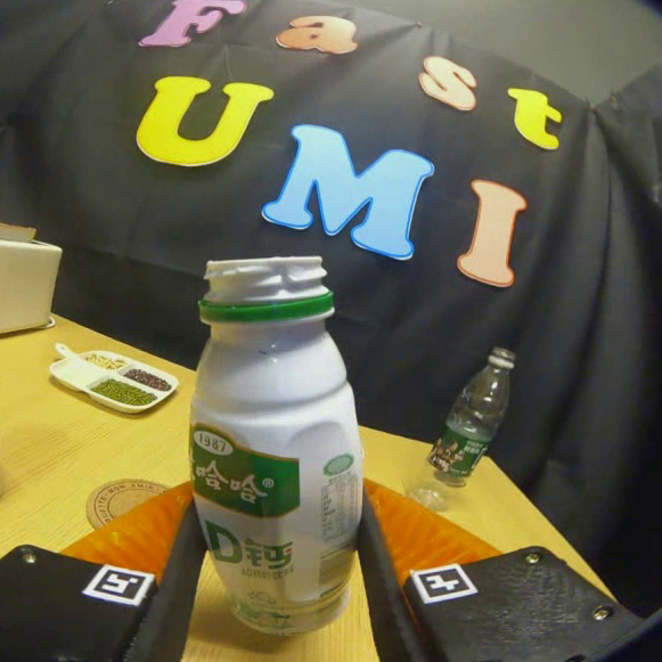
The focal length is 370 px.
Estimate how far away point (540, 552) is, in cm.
6.5
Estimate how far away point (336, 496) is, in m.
0.10
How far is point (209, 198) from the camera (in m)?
0.57
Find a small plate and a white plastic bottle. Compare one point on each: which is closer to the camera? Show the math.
Small plate: at (97, 369), depth ≈ 38.9 cm
White plastic bottle: at (274, 417), depth ≈ 8.7 cm
Depths: 8.7 < 38.9
Closer: white plastic bottle
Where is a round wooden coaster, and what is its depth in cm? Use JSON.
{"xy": [117, 495], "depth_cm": 21.3}
